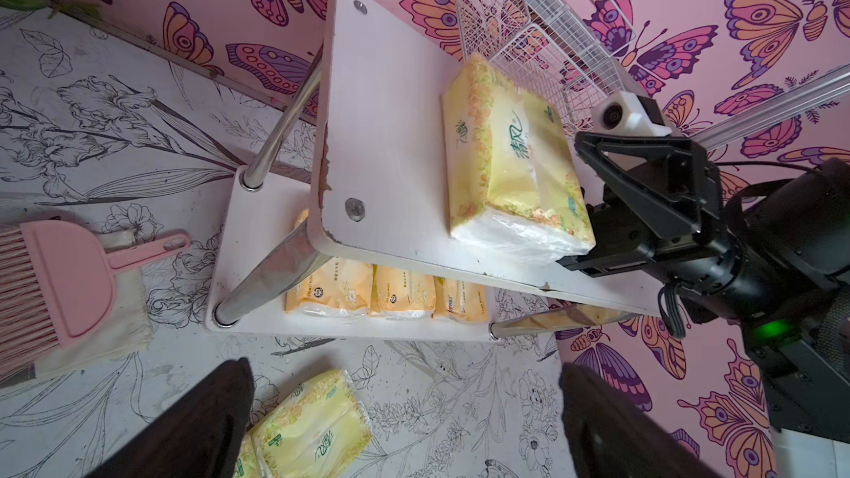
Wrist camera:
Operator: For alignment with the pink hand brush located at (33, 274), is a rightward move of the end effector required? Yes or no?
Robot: no
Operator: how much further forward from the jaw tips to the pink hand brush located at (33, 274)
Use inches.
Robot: Around 7.4 inches forward.
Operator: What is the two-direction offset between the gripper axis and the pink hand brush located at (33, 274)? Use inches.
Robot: Shift 14.2 inches left and 4.7 inches down.
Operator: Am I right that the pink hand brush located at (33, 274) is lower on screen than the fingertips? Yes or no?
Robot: No.
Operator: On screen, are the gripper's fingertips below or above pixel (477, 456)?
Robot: In the photo, the gripper's fingertips are above pixel (477, 456).
